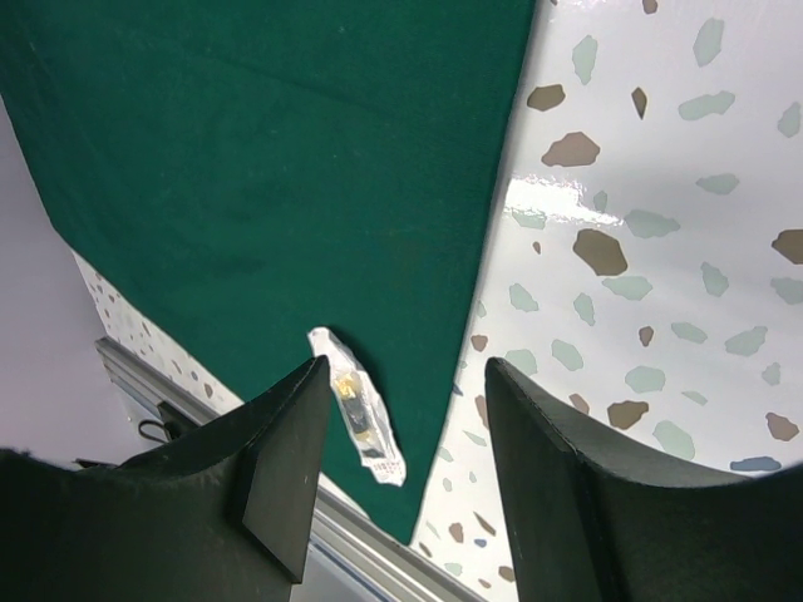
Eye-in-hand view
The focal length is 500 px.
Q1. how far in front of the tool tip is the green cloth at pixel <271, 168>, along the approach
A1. About 0.159 metres.

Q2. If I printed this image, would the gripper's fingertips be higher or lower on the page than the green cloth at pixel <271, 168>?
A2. Lower.

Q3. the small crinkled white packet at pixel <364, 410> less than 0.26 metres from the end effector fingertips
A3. yes

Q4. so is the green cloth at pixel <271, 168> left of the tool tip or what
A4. yes

